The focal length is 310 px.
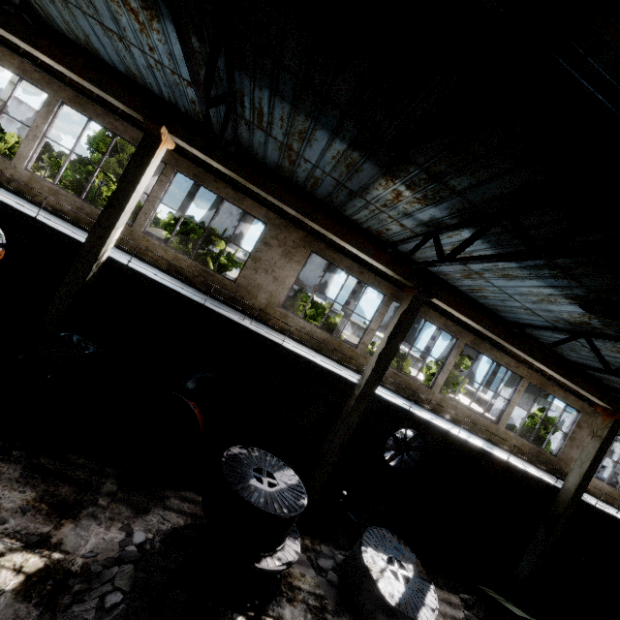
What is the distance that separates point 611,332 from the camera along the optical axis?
33.3ft

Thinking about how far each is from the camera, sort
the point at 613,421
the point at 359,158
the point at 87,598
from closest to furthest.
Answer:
the point at 87,598
the point at 359,158
the point at 613,421

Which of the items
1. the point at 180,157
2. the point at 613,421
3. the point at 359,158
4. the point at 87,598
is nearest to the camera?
the point at 87,598

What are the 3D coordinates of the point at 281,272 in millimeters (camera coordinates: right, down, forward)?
(-1131, -1477, 12273)

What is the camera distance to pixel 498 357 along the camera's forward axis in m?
14.5

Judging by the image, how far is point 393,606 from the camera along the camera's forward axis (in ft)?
21.2

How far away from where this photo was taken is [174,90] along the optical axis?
991 cm

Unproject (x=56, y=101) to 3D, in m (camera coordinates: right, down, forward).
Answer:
(-8.47, -6.98, 10.36)

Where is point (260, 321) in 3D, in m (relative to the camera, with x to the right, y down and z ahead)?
(-1.98, 0.44, 12.31)

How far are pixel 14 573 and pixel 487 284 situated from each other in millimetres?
13959

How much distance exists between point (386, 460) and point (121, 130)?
54.6 ft

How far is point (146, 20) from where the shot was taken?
733 centimetres

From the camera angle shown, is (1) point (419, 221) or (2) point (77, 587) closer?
(2) point (77, 587)

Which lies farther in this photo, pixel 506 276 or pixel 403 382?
pixel 403 382

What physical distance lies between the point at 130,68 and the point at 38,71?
311 centimetres

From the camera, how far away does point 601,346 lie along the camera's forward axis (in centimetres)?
1166

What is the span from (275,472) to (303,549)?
8.45 feet

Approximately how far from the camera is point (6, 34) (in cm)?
764

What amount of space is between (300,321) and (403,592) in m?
8.52

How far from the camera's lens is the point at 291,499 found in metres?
6.56

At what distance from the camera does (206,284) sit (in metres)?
11.8

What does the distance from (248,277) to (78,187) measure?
21790 mm

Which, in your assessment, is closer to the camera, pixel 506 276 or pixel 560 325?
pixel 506 276
